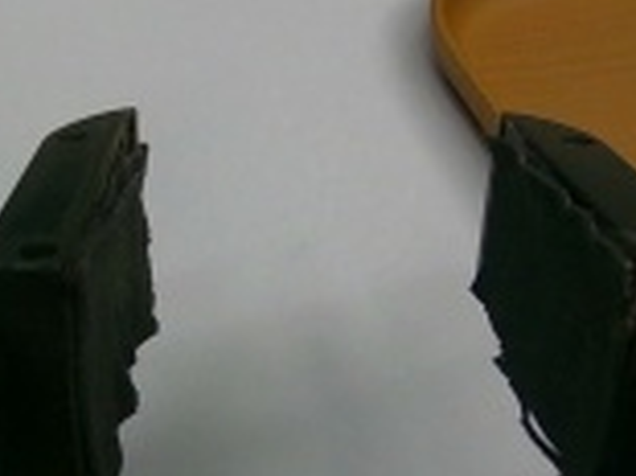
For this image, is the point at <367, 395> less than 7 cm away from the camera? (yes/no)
no
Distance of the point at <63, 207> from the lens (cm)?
The camera is 8.2 cm from the point at <63, 207>.
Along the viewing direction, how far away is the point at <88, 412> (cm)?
Somewhere near 7.8 cm.
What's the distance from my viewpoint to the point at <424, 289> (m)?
The point at <424, 289> sits about 0.185 m away.
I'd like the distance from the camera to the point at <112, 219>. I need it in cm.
Estimated at 8.5 cm.
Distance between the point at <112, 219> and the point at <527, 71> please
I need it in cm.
It's about 15.8 cm.
